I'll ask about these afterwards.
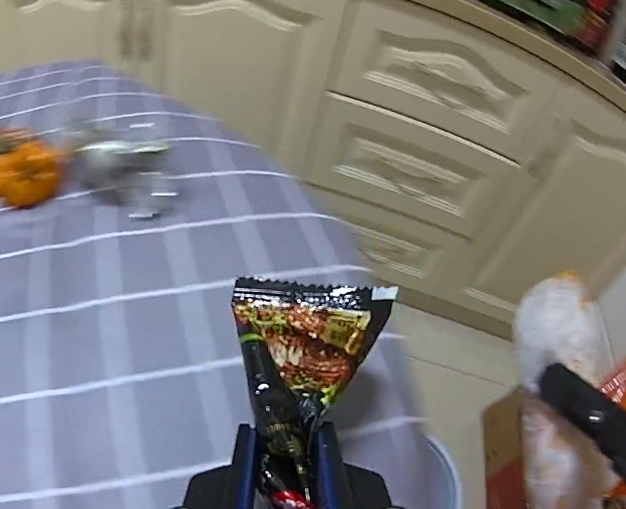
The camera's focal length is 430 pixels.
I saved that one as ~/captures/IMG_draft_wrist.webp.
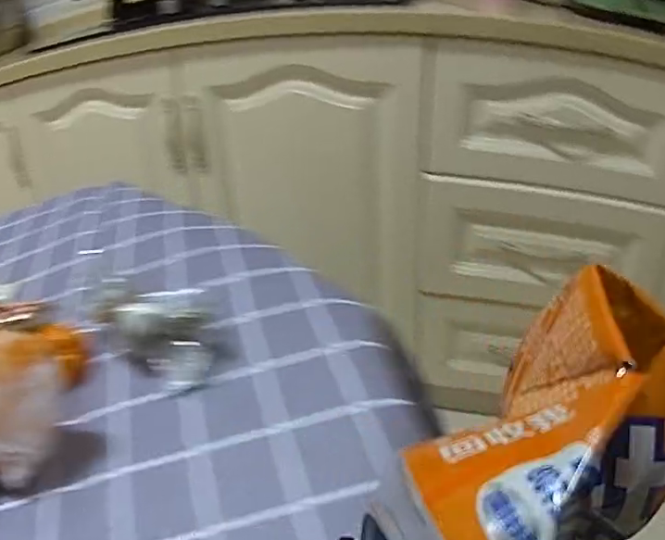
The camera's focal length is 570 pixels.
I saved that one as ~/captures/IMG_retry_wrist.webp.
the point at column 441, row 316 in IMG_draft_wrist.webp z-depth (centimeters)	115.9
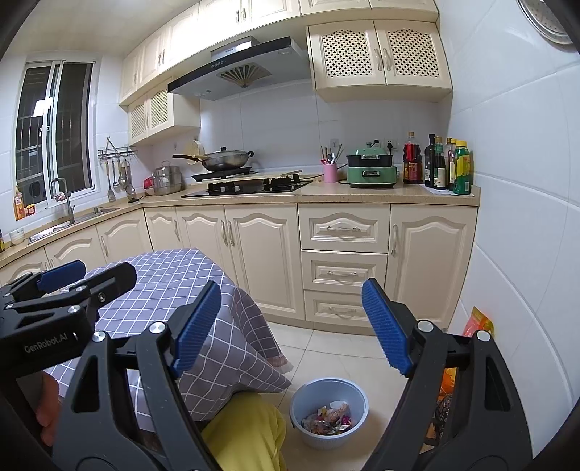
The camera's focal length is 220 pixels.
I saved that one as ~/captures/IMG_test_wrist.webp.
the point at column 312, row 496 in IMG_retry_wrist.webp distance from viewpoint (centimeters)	18.7
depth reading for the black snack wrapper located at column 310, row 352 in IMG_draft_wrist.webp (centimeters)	12.1
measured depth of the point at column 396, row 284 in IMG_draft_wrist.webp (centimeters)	110.8
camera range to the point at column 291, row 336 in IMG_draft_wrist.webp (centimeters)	12.3
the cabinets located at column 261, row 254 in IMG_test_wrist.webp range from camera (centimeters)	113.6
